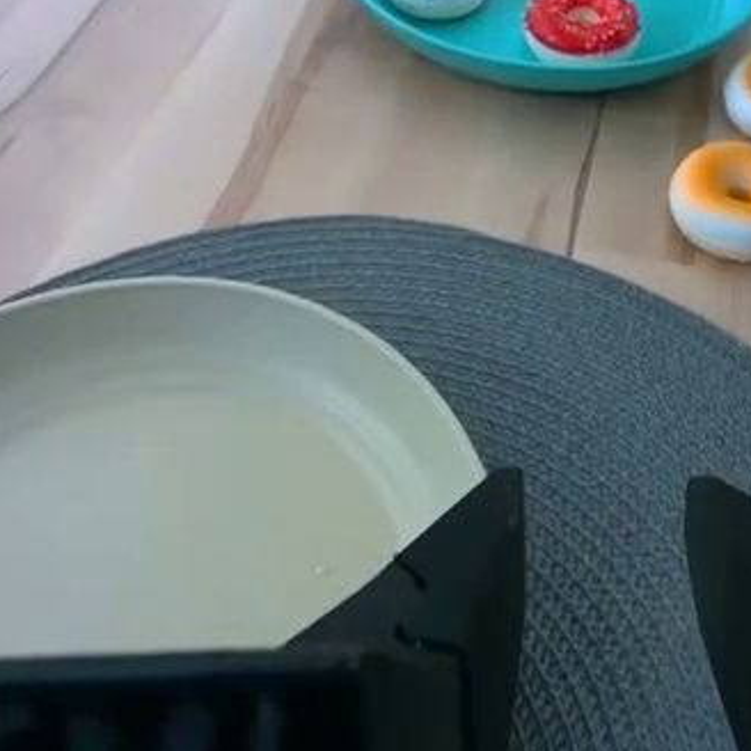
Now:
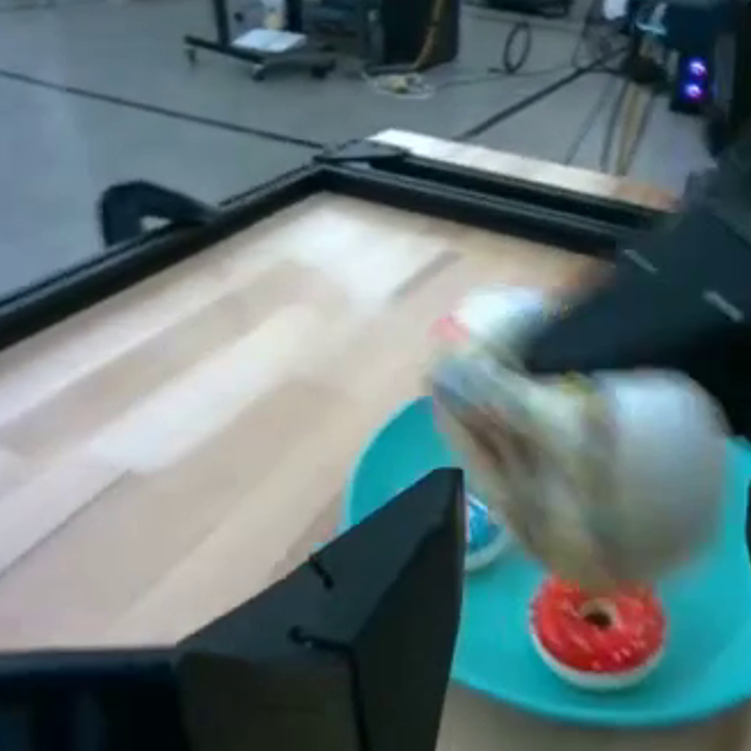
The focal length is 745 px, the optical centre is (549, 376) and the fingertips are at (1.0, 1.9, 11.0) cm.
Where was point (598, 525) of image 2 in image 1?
out of view
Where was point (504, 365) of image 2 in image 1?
out of view
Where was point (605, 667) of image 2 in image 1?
[594, 47]
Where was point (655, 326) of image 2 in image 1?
out of view
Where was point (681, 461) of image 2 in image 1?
out of view
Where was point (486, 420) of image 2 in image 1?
out of view
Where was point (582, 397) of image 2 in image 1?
out of view
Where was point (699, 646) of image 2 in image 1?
[677, 26]
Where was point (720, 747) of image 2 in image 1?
[692, 105]
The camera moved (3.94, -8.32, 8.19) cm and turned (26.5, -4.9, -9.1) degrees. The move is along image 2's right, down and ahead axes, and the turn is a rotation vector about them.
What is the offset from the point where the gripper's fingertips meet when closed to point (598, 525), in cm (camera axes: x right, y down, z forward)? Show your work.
In image 1: out of view, so can't triangulate
Depth ≈ 11.4 cm
Right of the camera = (x - centre x) × depth / focal length = (598 - 549) × 11.4 / 745 = 0.7 cm
Down from the camera = (y - centre y) × depth / focal length = (525 - 376) × 11.4 / 745 = 2.3 cm
Offset = (right, down, depth) - fingertips = (0.7, 2.3, 11.4) - (1.0, 1.9, 11.0) = (-0.3, 0.4, 0.4) cm
Between the fingers? yes
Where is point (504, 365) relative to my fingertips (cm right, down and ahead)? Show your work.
In image 1: out of view, so can't triangulate
Depth ≈ 12.3 cm
Right of the camera = (x - centre x) × depth / focal length = (504 - 549) × 12.3 / 745 = -0.7 cm
Down from the camera = (y - centre y) × depth / focal length = (365 - 376) × 12.3 / 745 = -0.2 cm
Offset = (right, down, depth) - fingertips = (-0.7, -0.2, 12.3) - (1.0, 1.9, 11.0) = (-1.7, -2.1, 1.3) cm
Between the fingers? no
